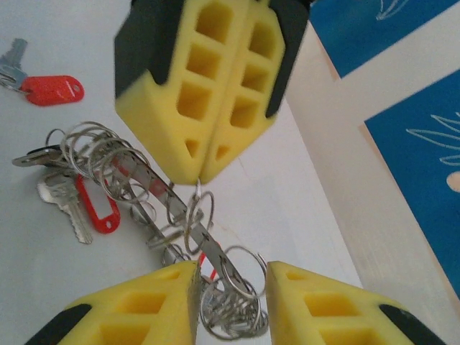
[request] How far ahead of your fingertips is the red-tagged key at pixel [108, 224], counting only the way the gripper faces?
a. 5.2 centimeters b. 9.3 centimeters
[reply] b
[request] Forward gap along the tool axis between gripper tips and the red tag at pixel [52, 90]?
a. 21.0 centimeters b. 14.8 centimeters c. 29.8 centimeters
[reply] b
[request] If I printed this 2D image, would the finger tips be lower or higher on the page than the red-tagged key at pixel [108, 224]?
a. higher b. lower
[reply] b
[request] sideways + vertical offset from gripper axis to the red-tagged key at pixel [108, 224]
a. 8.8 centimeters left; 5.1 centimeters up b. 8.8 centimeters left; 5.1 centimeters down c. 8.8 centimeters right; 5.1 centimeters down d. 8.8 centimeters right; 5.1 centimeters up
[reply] b
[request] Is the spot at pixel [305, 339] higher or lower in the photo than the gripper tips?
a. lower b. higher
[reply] a
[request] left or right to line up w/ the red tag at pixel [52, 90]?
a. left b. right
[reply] a
